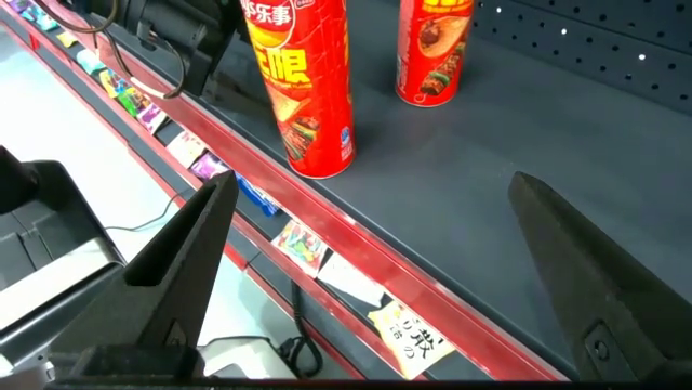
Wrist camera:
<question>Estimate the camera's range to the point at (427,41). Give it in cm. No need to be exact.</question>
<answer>approximately 31 centimeters</answer>
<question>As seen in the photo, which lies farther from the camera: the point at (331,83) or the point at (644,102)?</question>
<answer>the point at (644,102)</answer>
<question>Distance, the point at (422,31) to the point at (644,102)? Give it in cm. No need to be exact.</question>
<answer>approximately 25 centimeters</answer>
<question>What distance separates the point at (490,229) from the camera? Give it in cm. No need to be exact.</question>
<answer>approximately 29 centimeters</answer>
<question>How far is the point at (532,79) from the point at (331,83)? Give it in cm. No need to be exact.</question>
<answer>approximately 26 centimeters</answer>
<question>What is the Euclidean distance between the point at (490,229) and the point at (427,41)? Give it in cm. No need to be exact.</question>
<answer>approximately 17 centimeters</answer>
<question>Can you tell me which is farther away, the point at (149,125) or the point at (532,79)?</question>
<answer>the point at (149,125)</answer>
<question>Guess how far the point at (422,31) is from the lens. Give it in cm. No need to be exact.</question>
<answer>approximately 30 centimeters</answer>
